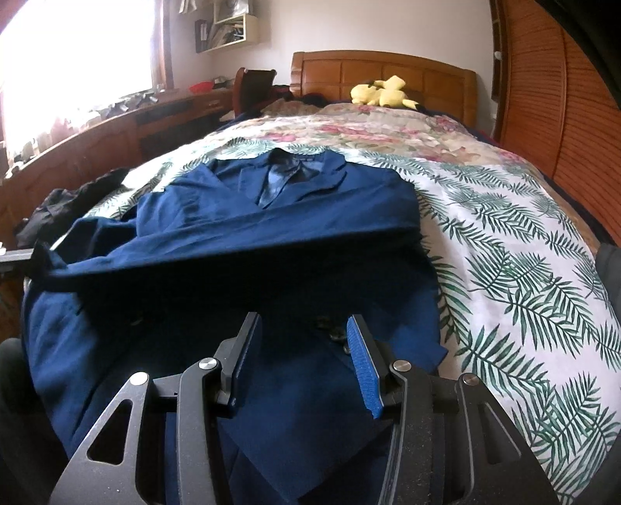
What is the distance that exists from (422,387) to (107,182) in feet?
2.214

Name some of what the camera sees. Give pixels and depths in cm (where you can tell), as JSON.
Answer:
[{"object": "palm-leaf sheet", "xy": [524, 272]}, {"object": "yellow plush toy", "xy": [382, 91], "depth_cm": 128.0}, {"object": "cuff buttons", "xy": [334, 334], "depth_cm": 15.9}]

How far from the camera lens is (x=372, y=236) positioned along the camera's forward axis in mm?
214

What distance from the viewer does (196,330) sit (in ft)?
0.516

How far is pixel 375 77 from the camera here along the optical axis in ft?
4.424

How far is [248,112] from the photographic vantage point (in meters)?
1.226

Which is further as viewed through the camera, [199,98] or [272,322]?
[199,98]

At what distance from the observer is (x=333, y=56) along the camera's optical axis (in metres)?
1.371

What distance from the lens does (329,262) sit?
20.0 cm

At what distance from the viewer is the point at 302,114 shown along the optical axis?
1.304 m

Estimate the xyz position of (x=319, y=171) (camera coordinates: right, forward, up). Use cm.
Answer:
(3.1, 44.6, 17.0)

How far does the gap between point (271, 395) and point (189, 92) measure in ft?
7.346

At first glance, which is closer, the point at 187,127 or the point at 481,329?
the point at 481,329

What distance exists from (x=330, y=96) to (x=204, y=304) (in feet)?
6.213

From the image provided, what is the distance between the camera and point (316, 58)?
1422 millimetres

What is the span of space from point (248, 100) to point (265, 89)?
229 millimetres

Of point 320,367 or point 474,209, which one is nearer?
point 320,367

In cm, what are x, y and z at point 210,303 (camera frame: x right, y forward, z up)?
(-7.2, 17.2, -3.5)
